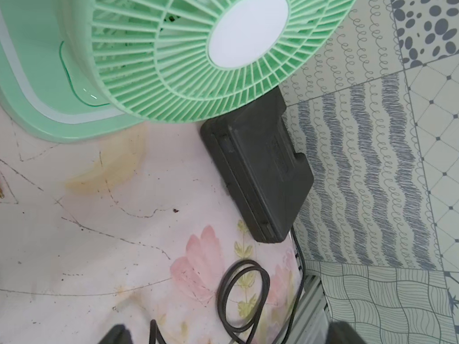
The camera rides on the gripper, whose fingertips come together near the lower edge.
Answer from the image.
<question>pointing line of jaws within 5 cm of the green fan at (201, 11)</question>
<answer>no</answer>
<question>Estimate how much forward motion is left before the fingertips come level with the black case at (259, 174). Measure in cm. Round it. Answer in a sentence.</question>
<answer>Depth-wise, along the approach, the black case at (259, 174) lies in front of the fingers by 37 cm.</answer>
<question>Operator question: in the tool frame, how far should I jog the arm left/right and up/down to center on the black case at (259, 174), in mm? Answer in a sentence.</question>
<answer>Aligning the claw with the black case at (259, 174) in the end effector's frame takes 48 mm right and 139 mm down.</answer>
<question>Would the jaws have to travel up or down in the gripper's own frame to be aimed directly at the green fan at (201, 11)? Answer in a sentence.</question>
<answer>For pointing at the green fan at (201, 11), the required vertical shift in the tool frame is up.</answer>
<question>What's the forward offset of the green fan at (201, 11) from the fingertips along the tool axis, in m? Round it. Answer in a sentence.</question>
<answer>Moving straight along its axis, the tool tip reaches the level of the green fan at (201, 11) after 0.13 m.</answer>
